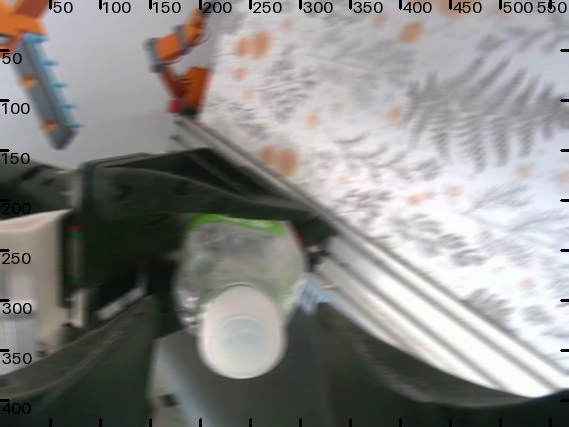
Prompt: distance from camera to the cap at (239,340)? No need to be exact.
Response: 6 inches.

